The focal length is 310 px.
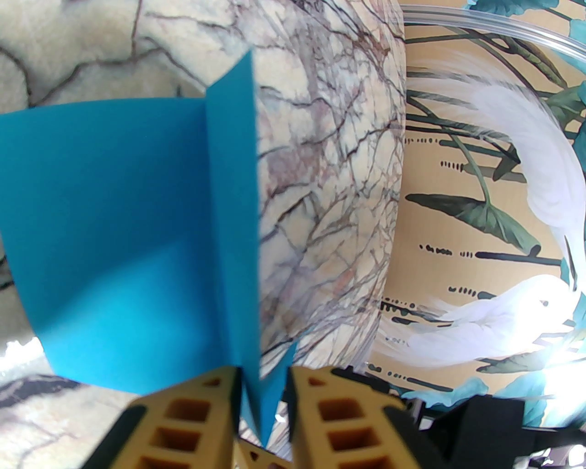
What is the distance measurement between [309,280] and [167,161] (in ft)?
0.610

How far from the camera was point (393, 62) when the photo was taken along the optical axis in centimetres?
41.4

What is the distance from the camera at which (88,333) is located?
0.097 m

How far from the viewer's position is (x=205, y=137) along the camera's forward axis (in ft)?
0.399

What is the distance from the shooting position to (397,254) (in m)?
0.653

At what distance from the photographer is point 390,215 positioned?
1.732 ft

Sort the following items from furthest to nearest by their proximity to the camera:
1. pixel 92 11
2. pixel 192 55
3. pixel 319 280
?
pixel 319 280 → pixel 192 55 → pixel 92 11

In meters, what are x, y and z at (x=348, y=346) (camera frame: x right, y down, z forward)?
(0.137, 0.198, 0.463)

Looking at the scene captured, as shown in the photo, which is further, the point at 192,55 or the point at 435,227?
the point at 435,227

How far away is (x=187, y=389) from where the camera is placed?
0.231 ft

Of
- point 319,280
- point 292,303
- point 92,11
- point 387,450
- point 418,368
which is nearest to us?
point 387,450

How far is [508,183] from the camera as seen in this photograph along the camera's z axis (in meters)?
0.476

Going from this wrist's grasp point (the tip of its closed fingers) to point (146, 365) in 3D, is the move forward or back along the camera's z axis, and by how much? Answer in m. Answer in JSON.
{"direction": "forward", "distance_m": 0.028}

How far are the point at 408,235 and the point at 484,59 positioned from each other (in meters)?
0.455

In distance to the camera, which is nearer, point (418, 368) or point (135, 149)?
point (135, 149)

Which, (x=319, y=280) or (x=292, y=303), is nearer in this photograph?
(x=292, y=303)

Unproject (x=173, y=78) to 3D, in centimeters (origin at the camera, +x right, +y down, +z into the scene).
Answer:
(-3.9, -6.2, 11.3)

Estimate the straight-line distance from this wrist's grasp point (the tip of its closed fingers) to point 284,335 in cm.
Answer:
16.5

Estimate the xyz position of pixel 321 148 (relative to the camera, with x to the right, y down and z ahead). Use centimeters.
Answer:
(4.4, -6.2, 23.6)

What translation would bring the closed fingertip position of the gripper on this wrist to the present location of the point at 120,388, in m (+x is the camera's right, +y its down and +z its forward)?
(-0.061, 0.028, 0.020)

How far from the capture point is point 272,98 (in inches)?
6.77

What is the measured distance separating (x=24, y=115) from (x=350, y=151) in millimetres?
283

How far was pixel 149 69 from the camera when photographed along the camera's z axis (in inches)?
4.03

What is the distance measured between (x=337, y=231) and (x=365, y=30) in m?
0.241

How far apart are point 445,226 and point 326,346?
0.414 m

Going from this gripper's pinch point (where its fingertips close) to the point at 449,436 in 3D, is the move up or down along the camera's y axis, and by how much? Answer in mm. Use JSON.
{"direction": "down", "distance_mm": 39}

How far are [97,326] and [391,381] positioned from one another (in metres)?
0.830
